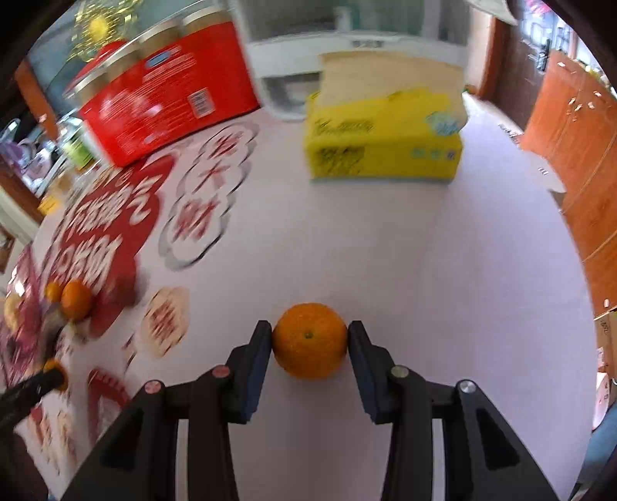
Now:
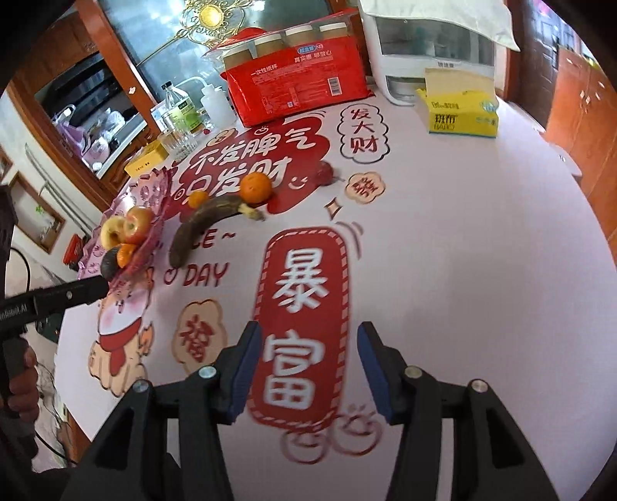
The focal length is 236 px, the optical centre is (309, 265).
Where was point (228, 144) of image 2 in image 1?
[97, 196]
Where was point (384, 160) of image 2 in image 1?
[205, 260]
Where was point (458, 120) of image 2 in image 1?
[370, 155]
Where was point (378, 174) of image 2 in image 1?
[187, 294]
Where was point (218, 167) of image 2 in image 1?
[78, 236]
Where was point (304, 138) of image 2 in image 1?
[144, 199]
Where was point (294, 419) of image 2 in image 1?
out of view
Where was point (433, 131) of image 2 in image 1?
[318, 178]
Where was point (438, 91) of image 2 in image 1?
[340, 97]
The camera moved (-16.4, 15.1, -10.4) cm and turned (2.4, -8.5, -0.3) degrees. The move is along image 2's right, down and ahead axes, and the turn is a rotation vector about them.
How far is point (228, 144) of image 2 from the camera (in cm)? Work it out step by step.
In image 1: (97, 196)
Lens distortion: too large to triangulate
Depth by eye ≈ 44.8 cm
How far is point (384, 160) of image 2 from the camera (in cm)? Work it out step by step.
In image 1: (205, 260)
Lens distortion: too large to triangulate
Depth by eye ≈ 29.6 cm
